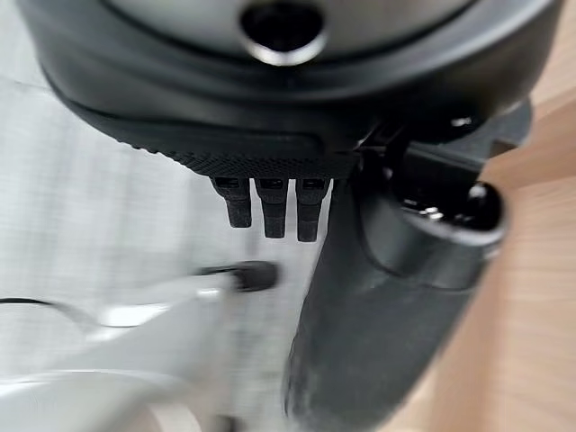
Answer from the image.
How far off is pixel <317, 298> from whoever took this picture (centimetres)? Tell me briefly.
Pixel <317, 298> sits about 7.0 centimetres away.
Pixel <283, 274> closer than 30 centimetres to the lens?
No
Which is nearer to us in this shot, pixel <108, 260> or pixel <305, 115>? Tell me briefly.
Pixel <305, 115> is closer.
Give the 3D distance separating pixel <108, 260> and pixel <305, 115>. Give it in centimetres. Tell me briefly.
Somewhere around 60.7 centimetres.
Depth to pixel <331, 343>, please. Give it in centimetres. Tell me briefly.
Estimated at 6.8 centimetres.
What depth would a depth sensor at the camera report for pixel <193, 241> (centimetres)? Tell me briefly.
About 56.3 centimetres.
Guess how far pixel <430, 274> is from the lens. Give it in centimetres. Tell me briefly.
It's 5.3 centimetres away.
